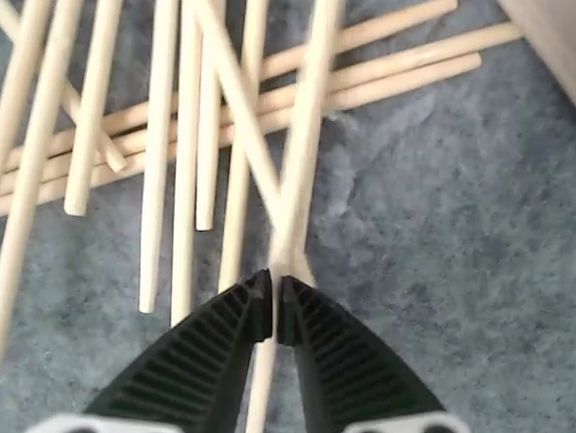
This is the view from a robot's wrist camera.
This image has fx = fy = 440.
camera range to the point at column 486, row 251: 14.1 centimeters
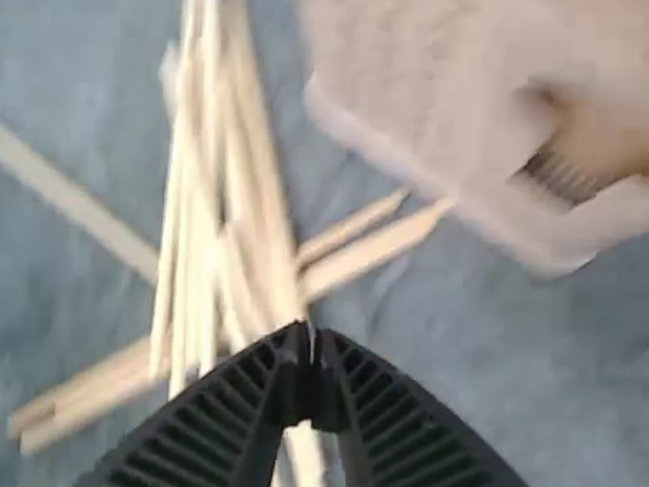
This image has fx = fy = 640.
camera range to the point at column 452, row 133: 21.7 centimeters
